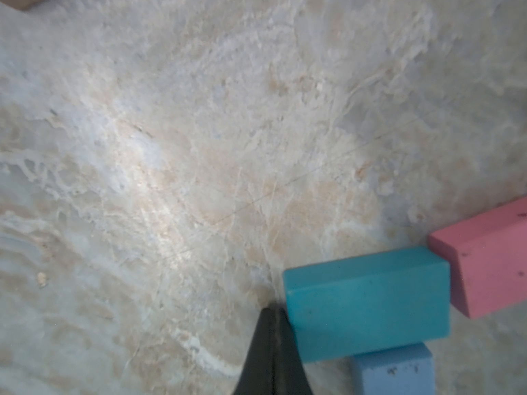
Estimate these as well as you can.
<question>Could you tell me how far apart the light blue block at (393, 371) and the teal block at (370, 303) really are?</question>
<answer>Approx. 0.028 m.</answer>
<question>Determine the length of the teal block at (370, 303).</question>
<answer>Approx. 0.060 m.</answer>
